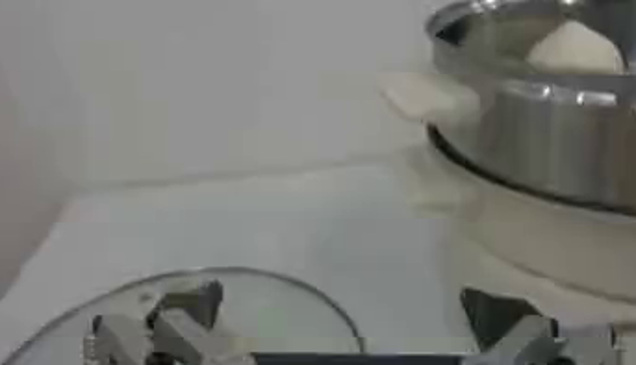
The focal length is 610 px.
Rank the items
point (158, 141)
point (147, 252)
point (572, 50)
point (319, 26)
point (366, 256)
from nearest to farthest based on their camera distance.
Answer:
point (572, 50), point (366, 256), point (147, 252), point (319, 26), point (158, 141)

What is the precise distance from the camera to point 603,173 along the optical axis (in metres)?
0.303

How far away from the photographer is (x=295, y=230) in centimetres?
62.9

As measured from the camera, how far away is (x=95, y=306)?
1.789 ft

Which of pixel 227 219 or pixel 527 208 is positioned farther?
pixel 227 219

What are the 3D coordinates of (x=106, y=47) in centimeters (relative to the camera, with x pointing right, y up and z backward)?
(-24.4, 15.6, -69.4)

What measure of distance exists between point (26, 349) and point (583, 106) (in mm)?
456

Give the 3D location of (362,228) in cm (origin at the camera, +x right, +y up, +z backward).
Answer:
(4.4, -4.5, -61.3)

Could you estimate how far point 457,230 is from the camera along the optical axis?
1.398 feet

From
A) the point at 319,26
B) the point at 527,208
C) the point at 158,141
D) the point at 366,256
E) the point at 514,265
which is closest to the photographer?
the point at 527,208

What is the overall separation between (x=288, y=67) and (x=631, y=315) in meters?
0.467

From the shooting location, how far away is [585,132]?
0.299 metres

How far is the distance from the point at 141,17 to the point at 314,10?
0.640ft

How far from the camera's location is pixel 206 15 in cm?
67.8

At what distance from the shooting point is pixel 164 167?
0.762 m

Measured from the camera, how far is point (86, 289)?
58.0cm

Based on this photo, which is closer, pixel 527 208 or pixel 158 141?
pixel 527 208

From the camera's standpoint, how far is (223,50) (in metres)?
0.696

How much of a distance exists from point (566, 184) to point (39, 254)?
1.799ft

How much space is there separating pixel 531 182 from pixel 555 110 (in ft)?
0.152

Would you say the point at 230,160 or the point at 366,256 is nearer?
the point at 366,256

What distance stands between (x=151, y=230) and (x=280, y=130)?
193mm

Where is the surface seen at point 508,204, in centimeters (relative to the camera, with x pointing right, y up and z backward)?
(10.9, -1.2, -35.1)
